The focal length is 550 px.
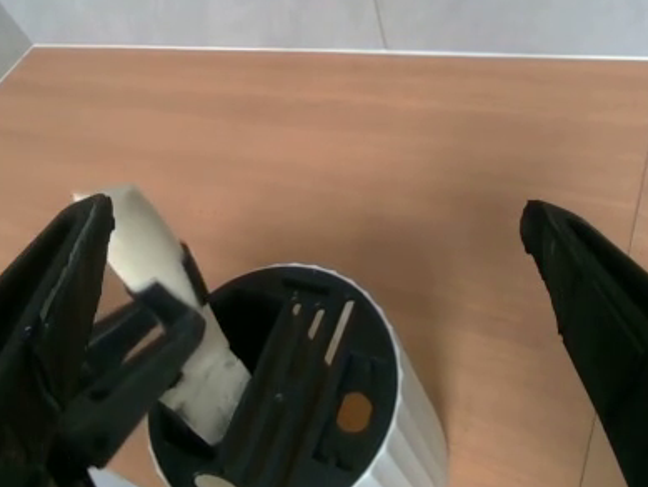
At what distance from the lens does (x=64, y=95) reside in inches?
36.77

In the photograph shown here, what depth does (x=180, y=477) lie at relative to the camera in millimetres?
279

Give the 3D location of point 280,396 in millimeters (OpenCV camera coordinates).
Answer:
(-24, 80, 291)

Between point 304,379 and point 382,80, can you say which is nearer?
point 304,379

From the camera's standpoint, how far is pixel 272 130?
0.720 metres

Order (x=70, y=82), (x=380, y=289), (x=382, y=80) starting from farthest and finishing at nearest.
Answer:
(x=70, y=82), (x=382, y=80), (x=380, y=289)

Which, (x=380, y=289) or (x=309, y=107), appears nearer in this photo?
(x=380, y=289)

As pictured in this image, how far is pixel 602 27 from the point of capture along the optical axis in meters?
0.601

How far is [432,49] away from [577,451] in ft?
1.639

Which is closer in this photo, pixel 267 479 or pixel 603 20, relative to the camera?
pixel 267 479

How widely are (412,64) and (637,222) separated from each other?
33.9 centimetres

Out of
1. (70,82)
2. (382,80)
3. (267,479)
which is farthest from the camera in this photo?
(70,82)

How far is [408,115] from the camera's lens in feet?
2.181

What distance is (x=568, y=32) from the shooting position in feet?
2.035

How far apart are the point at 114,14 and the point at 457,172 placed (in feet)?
2.217

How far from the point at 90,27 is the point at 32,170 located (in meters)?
0.318

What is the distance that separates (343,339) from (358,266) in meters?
0.264

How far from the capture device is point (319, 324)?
0.310m

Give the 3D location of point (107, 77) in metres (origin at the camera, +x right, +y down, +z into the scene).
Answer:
(-0.382, -0.292, 0.924)

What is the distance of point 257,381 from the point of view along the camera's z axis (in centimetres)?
29.8

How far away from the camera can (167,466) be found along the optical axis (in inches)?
11.16

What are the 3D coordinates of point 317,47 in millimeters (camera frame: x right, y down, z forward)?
(-12, -285, 788)

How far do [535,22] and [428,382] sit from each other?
42.1 centimetres
